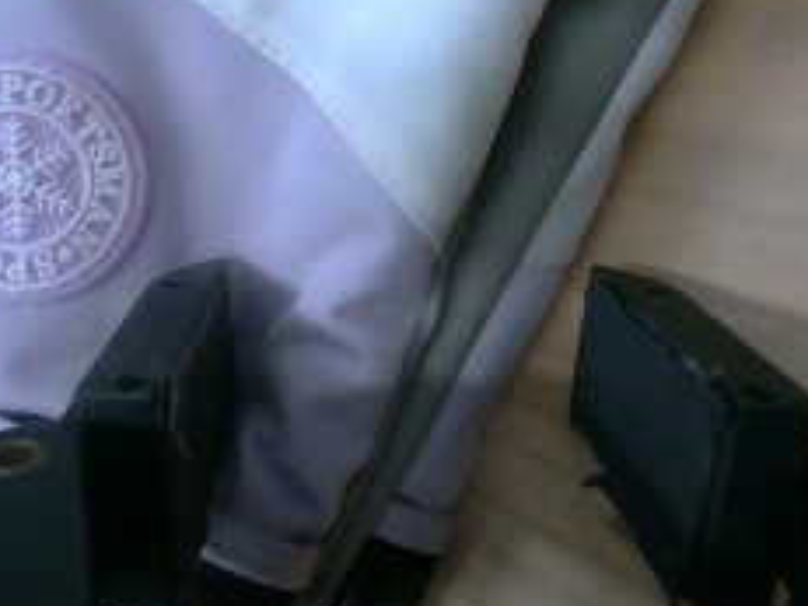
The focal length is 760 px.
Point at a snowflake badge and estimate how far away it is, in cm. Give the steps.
Position in the image: (26, 176)
Edge pixels: (29, 57), (29, 299)
Span in pixels = 299 - 57 = 242 px
Physical span ≈ 3.0 cm
Distance = focal length * physical span / span in pixels = 760 * 3.0 / 242 = 9.4 cm
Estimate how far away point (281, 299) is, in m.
0.096
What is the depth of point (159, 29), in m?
0.095
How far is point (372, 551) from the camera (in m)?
0.095
